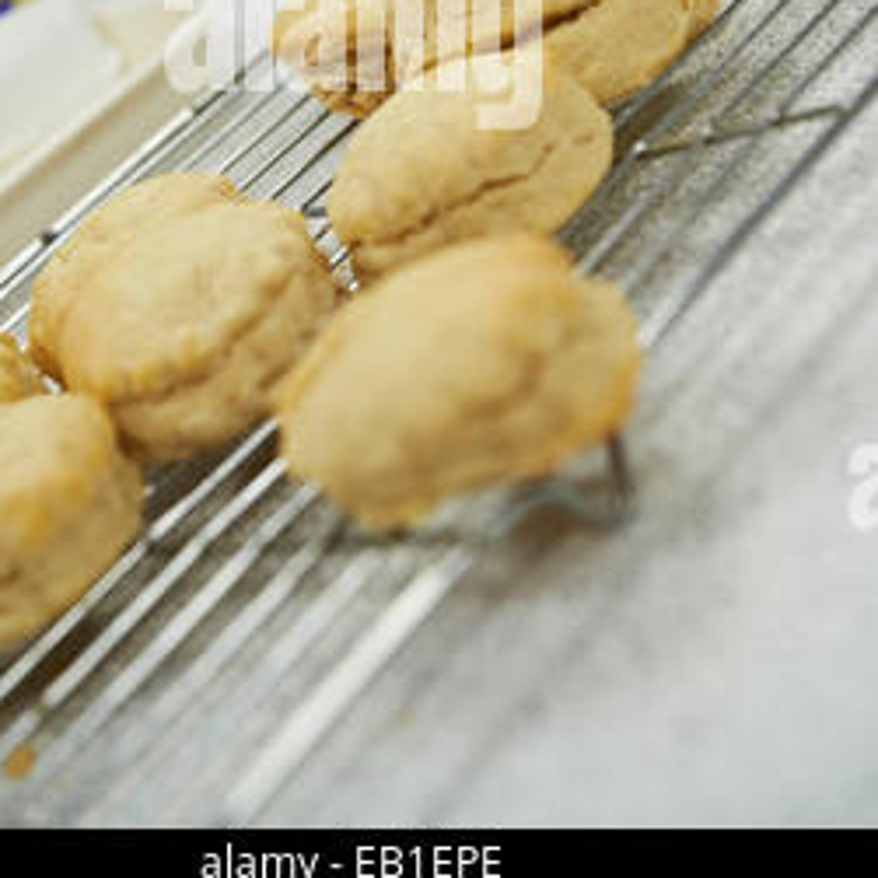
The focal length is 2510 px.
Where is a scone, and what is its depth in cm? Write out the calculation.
Position in the image: (459, 379)
Edges: (285, 456), (627, 309)
Size in the image = √((627 − 285)² + (456 − 309)²) = 372 px
True size ≈ 6.3 cm
Depth = focal length × true size ÷ size in the image = 2510 × 6.3 ÷ 372 = 42.5 cm
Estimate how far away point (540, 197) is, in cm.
47.6
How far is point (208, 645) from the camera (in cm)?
43.9
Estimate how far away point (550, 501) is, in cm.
43.5
